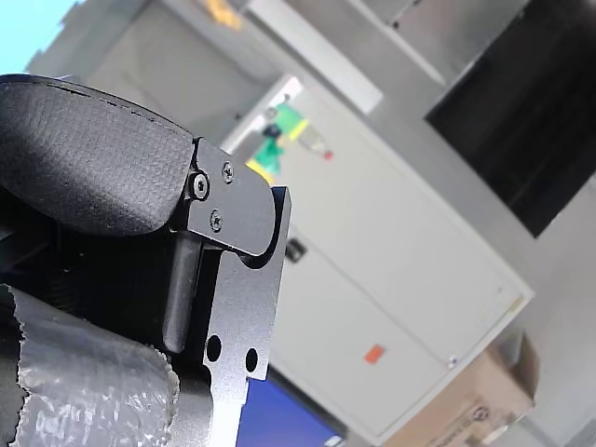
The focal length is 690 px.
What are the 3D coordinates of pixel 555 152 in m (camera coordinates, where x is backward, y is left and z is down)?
(-1.961, -0.920, -0.135)

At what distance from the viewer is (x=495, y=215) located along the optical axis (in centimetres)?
200.6

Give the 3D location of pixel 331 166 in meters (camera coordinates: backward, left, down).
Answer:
(-1.834, -0.179, -0.077)

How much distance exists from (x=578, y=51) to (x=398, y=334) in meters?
1.068

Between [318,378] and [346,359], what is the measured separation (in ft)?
0.314

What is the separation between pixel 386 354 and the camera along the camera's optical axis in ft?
6.151

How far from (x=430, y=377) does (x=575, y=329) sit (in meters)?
0.610

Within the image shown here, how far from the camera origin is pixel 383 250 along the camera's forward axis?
1.860 metres

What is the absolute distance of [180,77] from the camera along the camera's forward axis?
1825mm

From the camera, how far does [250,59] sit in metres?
1.566

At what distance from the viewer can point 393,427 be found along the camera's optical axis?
6.142 feet

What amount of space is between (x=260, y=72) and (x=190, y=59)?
32.8 cm

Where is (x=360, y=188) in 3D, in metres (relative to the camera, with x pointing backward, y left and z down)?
(-1.841, -0.261, -0.017)

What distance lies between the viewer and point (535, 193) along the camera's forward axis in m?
1.977

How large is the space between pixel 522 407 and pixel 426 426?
0.306 meters

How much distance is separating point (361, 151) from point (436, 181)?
297 mm

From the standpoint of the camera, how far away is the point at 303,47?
1862 mm

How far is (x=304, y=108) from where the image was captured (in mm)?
1814
